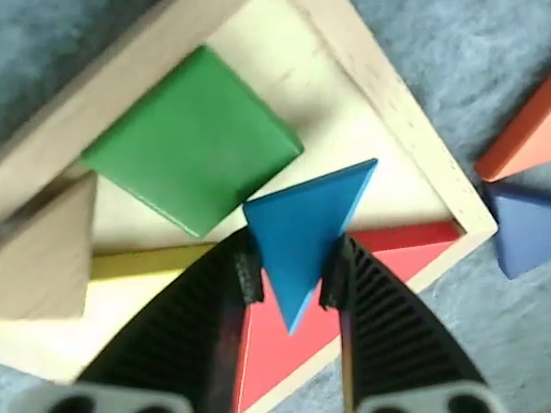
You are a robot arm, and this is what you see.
1. A person stands across from the camera looking straight at it. To that person, is the green square on the right or left side of the blue triangle at pixel [309, 214]?
a. left b. right
b. right
2. Before grasping, the arm should get the green square into the image centre. Should the camera yaw right or left?
a. left b. right
a. left
3. If this image were shown on a transparent display and viewed from its back, is the blue triangle at pixel [309, 214] to the right or left of the wood-coloured triangle at pixel [35, 257]?
a. left b. right
a. left
4. To get the square wooden tray at pixel [378, 80] more centred, should the arm rotate the camera a bit right?
a. yes b. no
a. yes
